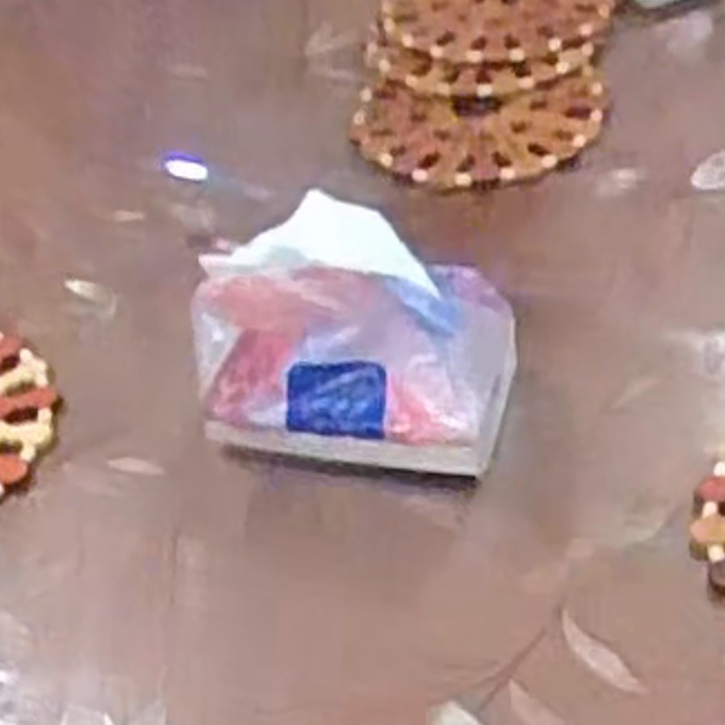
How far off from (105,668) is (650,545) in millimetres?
258

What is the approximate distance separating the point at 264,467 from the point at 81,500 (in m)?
0.10

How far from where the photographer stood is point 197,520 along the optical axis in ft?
2.22

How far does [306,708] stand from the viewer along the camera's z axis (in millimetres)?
570

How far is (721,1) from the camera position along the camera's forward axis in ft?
3.20

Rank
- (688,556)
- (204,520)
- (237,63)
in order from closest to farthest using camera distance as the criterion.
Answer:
(688,556), (204,520), (237,63)

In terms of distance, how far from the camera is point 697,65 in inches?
37.03

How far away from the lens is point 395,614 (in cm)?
60.1

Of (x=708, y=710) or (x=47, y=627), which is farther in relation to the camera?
(x=47, y=627)

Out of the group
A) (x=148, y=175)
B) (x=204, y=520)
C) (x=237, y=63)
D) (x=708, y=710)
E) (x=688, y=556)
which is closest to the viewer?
(x=708, y=710)

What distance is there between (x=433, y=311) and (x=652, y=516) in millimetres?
143

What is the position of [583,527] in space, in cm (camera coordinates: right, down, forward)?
(10.6, 7.9, 63.8)

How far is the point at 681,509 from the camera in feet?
2.07

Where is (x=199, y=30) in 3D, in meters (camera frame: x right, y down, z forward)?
(-0.120, -0.245, 1.033)

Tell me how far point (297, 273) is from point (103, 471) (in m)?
0.16

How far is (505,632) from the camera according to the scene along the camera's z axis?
59.1 centimetres

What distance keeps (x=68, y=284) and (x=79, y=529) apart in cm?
20.6

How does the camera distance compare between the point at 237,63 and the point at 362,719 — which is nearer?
the point at 362,719

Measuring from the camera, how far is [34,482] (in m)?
0.70

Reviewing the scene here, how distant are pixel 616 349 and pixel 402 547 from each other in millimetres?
180

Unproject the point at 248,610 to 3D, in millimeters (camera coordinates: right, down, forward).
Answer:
(-52, 114, 615)

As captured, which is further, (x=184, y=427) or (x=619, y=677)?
(x=184, y=427)

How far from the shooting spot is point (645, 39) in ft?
3.15
